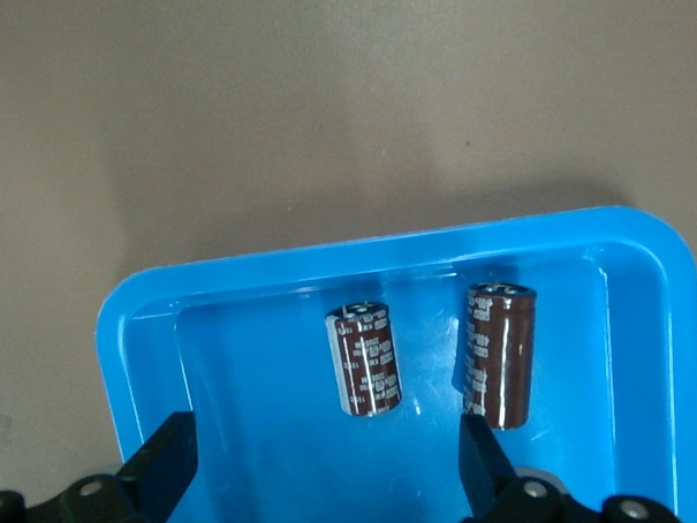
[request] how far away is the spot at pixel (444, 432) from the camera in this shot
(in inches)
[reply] It's 9.0 inches away.
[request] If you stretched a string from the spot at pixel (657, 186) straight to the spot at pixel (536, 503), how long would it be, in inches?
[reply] I get 6.8 inches.
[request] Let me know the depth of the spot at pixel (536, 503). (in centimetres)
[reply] Approximately 9.7 centimetres.
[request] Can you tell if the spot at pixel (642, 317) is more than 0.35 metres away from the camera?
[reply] Nope
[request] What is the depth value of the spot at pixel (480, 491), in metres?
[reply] Around 0.122 metres.
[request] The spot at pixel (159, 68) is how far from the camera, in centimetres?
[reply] It's 21.6 centimetres away.
